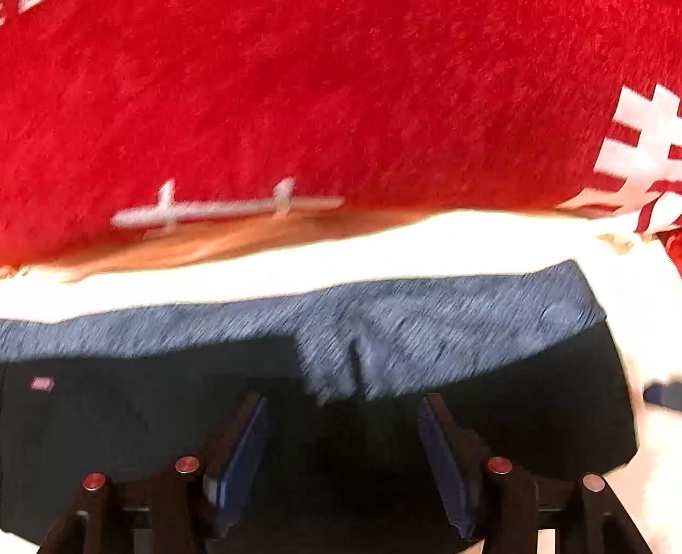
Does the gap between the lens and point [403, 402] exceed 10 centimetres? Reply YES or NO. YES
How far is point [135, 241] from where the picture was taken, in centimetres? 21.4
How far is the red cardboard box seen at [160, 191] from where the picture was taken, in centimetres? not found
